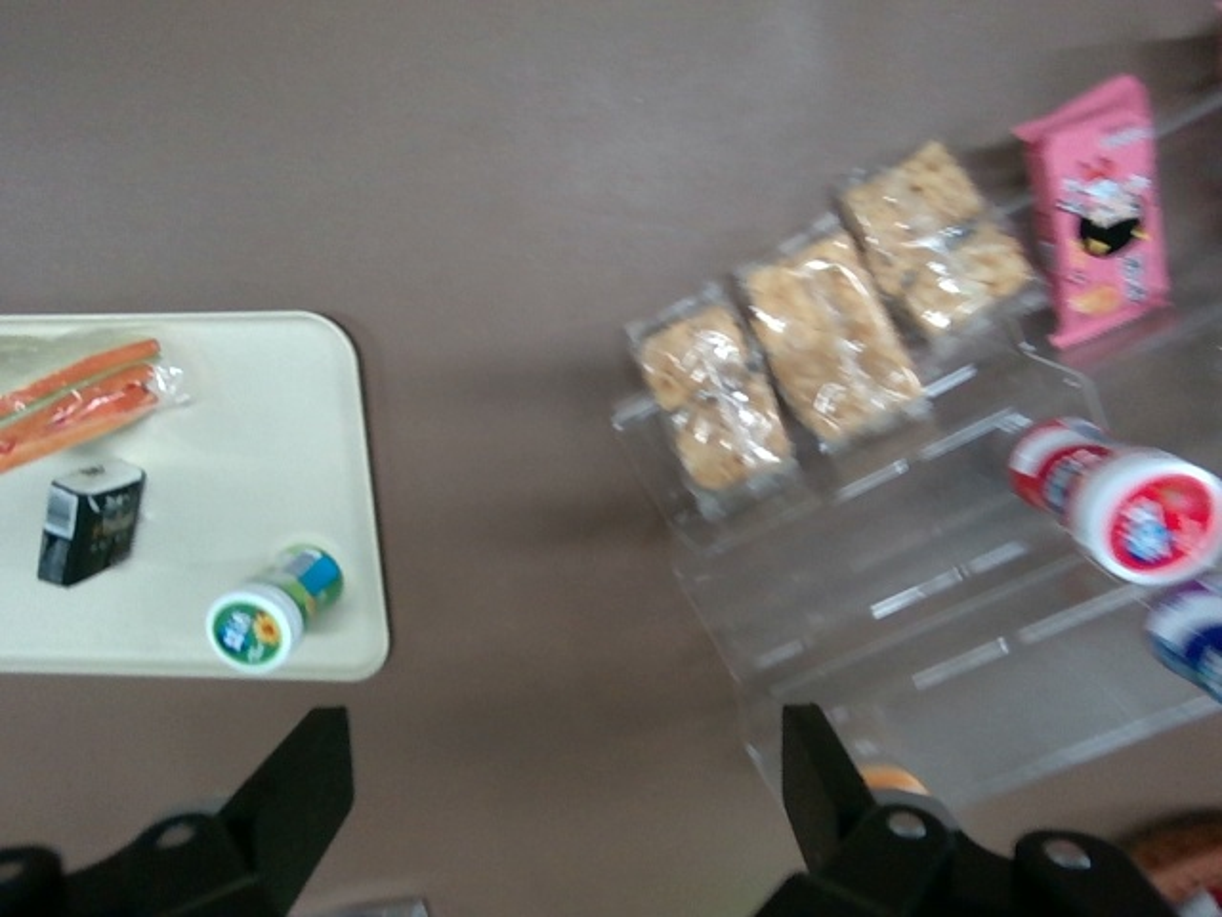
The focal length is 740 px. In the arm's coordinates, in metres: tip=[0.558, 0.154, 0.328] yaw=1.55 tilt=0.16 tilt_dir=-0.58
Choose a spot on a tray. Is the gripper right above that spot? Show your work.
Tray: pixel (256, 467)
Spot straight below the gripper: (650, 405)
Error right in the image ≈ -0.272 m
Error up in the image ≈ -0.040 m
Image right, in the arm's axes = (cos(yaw), sin(yaw)) = (cos(1.55), sin(1.55)) = (0.021, 1.000)
Image up, in the arm's axes = (-sin(yaw), cos(yaw)) = (-1.000, 0.021)
Move = error right × image right + error up × image up = -0.272 × (0.021, 1.000) + (-0.040) × (-1.000, 0.021) = (0.034, -0.273) m
Target = tip + move = (0.558, 0.154) + (0.034, -0.273) = (0.592, -0.119) m
Distance to move = √(0.034² + (-0.273)²) = 0.275 m
Lined up (within 0.02 m)? 0.275 ≥ 0.02, so no
